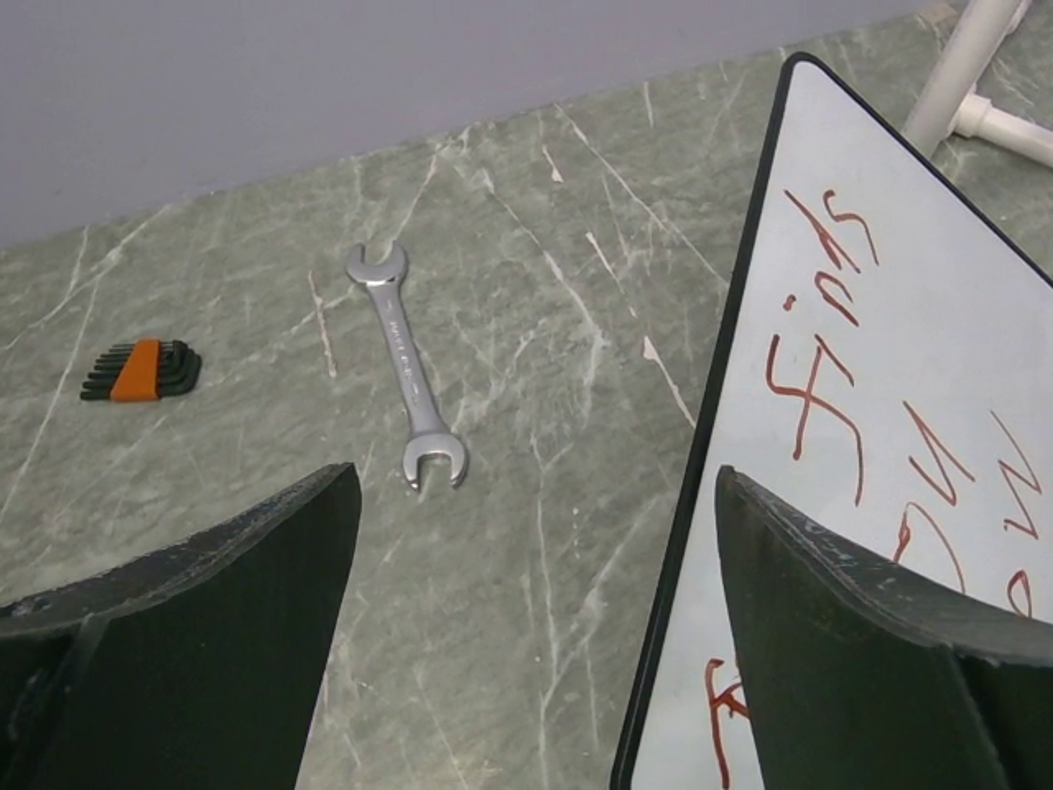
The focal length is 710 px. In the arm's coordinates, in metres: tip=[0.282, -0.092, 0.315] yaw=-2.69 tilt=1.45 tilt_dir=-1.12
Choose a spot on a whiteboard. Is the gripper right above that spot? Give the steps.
Whiteboard: pixel (894, 399)
Going straight down, the gripper lands at: (551, 713)
Error right in the image ≈ 0.172 m
Error up in the image ≈ 0.129 m
Image right, in the arm's axes = (cos(yaw), sin(yaw)) = (cos(-2.69), sin(-2.69)) = (-0.900, -0.436)
Image up, in the arm's axes = (-sin(yaw), cos(yaw)) = (0.436, -0.900)
Move = error right × image right + error up × image up = 0.172 × (-0.900, -0.436) + 0.129 × (0.436, -0.900) = (-0.099, -0.191) m
Goal = tip + move = (0.282, -0.092) + (-0.099, -0.191) = (0.183, -0.283) m
Length of the move = √((-0.099)² + (-0.191)²) = 0.215 m
Lined up (within 0.02 m)? 0.215 ≥ 0.02, so no
